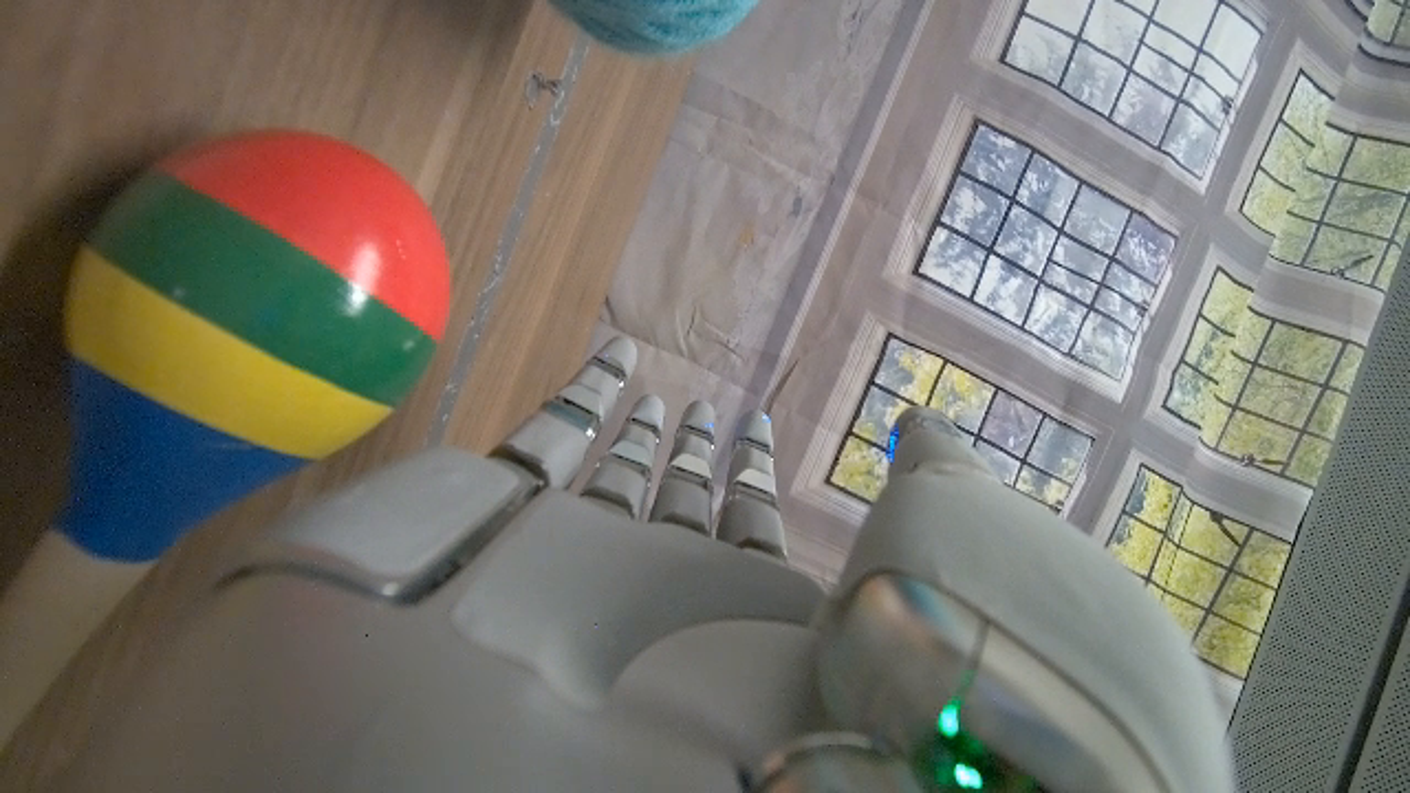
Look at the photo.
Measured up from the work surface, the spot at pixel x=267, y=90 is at 0.0 centimeters.
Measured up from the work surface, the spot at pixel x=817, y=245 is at 19.0 centimeters.
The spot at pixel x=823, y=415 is 25.9 centimeters above the work surface.
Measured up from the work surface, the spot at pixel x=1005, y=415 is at 45.0 centimeters.
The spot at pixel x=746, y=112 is 7.0 centimeters above the work surface.
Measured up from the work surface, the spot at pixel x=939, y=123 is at 26.6 centimeters.
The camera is 11.8 centimeters above the work surface.
